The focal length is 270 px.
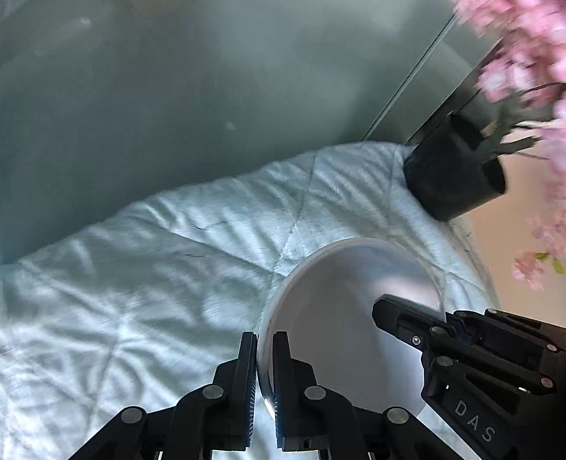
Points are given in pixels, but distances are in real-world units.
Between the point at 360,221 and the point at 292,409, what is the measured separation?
0.845 feet

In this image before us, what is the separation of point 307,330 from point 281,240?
144 mm

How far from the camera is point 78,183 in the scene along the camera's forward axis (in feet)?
0.872

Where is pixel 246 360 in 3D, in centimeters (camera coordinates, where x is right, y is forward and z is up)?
(-1.4, 9.2, -4.9)

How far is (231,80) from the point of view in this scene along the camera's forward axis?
0.920ft

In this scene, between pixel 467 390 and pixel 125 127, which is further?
pixel 125 127

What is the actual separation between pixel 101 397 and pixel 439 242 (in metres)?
0.440

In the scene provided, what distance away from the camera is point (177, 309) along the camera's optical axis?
0.715ft

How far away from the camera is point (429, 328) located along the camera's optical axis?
11.3cm

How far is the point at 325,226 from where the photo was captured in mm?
287

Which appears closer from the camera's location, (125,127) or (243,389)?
(243,389)

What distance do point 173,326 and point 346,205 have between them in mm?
225

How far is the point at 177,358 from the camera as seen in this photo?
0.202m

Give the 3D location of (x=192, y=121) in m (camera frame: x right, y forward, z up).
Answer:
(-0.110, 0.307, 0.140)

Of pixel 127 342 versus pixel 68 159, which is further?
pixel 68 159

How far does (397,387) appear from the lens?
0.423 feet

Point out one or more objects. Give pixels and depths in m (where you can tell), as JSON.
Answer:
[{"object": "frosted glass panel", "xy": [135, 97]}, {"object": "pale quilted blanket", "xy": [179, 281], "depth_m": 0.228}]

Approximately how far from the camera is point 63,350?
0.168 meters
